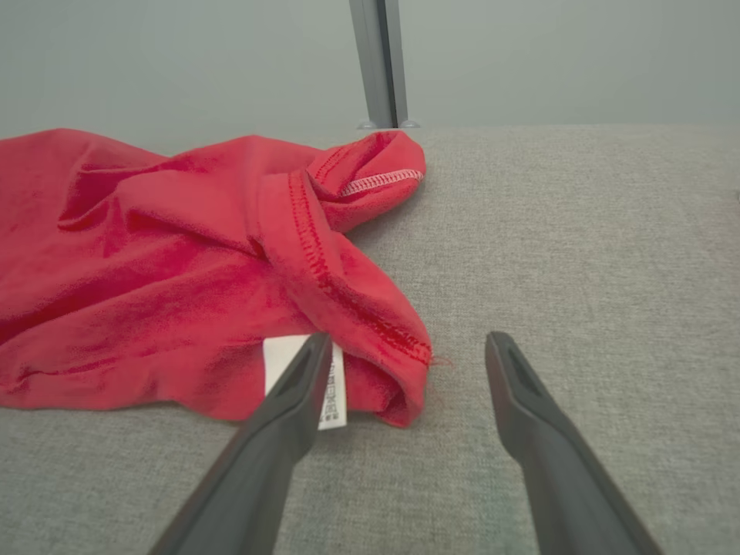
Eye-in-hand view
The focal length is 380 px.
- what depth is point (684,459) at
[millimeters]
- approximately 108 millimeters
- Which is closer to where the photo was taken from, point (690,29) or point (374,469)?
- point (374,469)
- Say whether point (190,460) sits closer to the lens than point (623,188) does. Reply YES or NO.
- YES
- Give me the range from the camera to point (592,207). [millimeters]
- approximately 207 millimeters
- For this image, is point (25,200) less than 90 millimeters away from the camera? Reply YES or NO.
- NO
